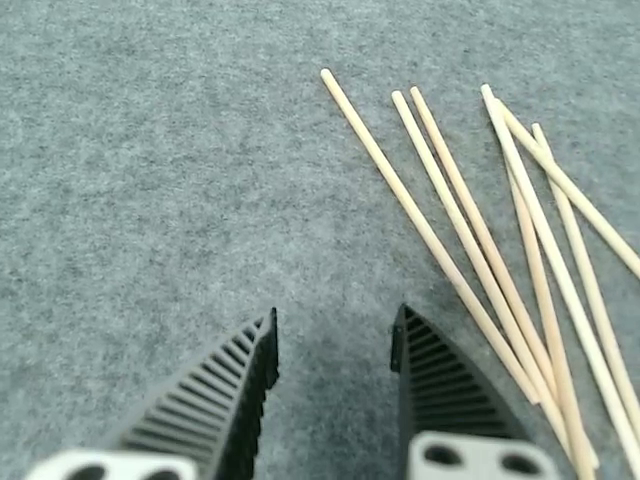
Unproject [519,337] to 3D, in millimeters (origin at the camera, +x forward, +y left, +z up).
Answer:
(190, -84, -41)

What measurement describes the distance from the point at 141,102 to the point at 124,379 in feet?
0.47

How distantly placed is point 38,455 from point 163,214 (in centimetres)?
10.3

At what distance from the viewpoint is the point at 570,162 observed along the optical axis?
241 millimetres

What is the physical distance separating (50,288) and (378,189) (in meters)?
0.15

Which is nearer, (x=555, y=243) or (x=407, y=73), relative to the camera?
(x=555, y=243)

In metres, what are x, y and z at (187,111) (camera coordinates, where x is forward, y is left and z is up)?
(0.237, 0.069, 0.067)

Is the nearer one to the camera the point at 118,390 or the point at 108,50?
the point at 118,390

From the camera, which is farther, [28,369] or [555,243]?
[555,243]

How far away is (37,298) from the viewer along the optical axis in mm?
184

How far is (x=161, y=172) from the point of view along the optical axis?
21.7 centimetres

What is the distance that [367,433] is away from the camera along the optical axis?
0.17 meters

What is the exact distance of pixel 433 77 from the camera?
0.867 ft

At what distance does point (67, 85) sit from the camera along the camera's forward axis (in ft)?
0.79

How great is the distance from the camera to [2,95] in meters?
0.23

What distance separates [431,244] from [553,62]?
6.37 inches

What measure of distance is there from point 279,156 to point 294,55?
7.5 cm

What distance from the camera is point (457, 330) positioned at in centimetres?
19.1

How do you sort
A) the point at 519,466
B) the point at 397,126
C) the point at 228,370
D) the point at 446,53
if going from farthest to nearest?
1. the point at 446,53
2. the point at 397,126
3. the point at 228,370
4. the point at 519,466

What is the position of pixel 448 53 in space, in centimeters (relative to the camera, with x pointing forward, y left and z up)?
(27.6, -7.9, 11.3)

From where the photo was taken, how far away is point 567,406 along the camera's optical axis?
0.580 ft

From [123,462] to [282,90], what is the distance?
0.21m

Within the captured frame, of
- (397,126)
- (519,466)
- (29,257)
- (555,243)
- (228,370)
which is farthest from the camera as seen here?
(397,126)
